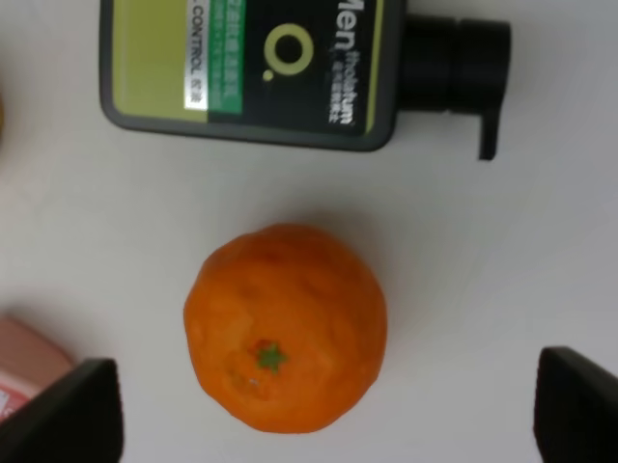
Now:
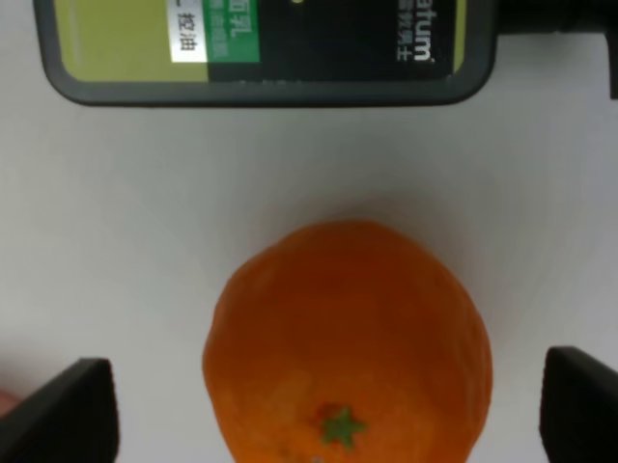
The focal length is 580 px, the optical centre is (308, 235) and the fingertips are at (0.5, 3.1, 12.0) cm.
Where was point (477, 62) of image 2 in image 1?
[382, 127]
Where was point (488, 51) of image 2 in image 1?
[389, 120]
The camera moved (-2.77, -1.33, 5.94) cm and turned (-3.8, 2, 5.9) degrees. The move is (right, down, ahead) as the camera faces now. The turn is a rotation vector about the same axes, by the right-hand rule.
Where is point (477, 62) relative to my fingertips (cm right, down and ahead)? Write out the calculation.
Match in image 1: (382, 127)
Lens distortion: small
Corrected for the turn = (382, 127) rotated by (3.8, -2, -5.9) degrees = (349, 81)
Shift in x = 349 - 477 = -128 px
Pixels from centre = 349 - 308 = 41 px
Depth = (focal length * move right - pixels from centre * move ahead) / shift = (580 * (-2.77) - 41 * 5.94) / (-128) = (-1606.6 - 243.54) / (-128) = -1850.14 / (-128) = 14.5 cm
Right of the camera = (x - centre x) * depth / focal length = (477 - 308) * 14.5 / 580 = 4.2 cm
Down from the camera = (y - centre y) * depth / focal length = (62 - 235) * 14.5 / 580 = -4.3 cm
Offset = (right, down, depth) - fingertips = (4.2, -4.3, 14.5) - (0.5, 3.1, 12.0) = (3.7, -7.4, 2.5) cm
Would closing now pinch that exact spot? no
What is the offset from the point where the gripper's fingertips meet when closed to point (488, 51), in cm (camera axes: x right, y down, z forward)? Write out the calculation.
Match in image 1: (389, 120)
Lens distortion: small
Corrected for the turn = (389, 120) rotated by (3.8, -2, -5.9) degrees = (355, 73)
Shift in x = 355 - 488 = -133 px
Pixels from centre = 355 - 308 = 47 px
Depth = (focal length * move right - pixels from centre * move ahead) / shift = (580 * (-2.77) - 47 * 5.94) / (-133) = (-1606.6 - 279.18) / (-133) = -1885.78 / (-133) = 14.2 cm
Right of the camera = (x - centre x) * depth / focal length = (488 - 308) * 14.2 / 580 = 4.4 cm
Down from the camera = (y - centre y) * depth / focal length = (51 - 235) * 14.2 / 580 = -4.5 cm
Offset = (right, down, depth) - fingertips = (4.4, -4.5, 14.2) - (0.5, 3.1, 12.0) = (3.9, -7.6, 2.2) cm
Would closing now pinch that exact spot? no
